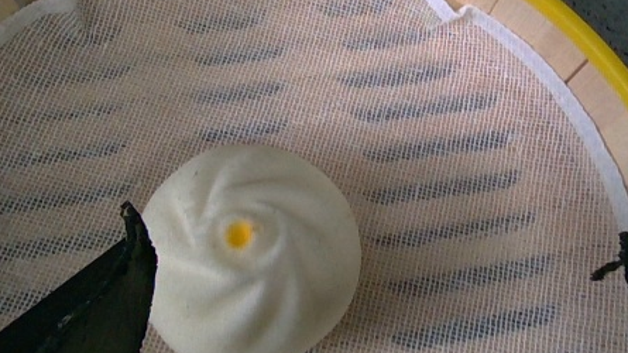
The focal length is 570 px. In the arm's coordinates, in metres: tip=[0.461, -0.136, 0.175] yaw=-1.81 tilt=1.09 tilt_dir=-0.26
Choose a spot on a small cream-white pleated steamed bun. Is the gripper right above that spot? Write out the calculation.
Small cream-white pleated steamed bun: at (253, 229)
Where the gripper would land: (354, 328)
Offset right in the image ≈ -0.026 m
Offset up in the image ≈ 0.012 m
Image right, in the arm's axes = (cos(yaw), sin(yaw)) = (cos(-1.81), sin(-1.81)) = (-0.237, -0.972)
Image up, in the arm's axes = (-sin(yaw), cos(yaw)) = (0.972, -0.237)
Move = offset right · image right + offset up · image up = -0.026 · (-0.237, -0.972) + 0.012 · (0.972, -0.237) = (0.018, 0.022) m
Target = tip + move = (0.461, -0.136) + (0.018, 0.022) = (0.479, -0.114) m
Distance to move = √(0.018² + 0.022²) = 0.028 m
Lined up (within 0.02 m)? 0.028 ≥ 0.02, so no
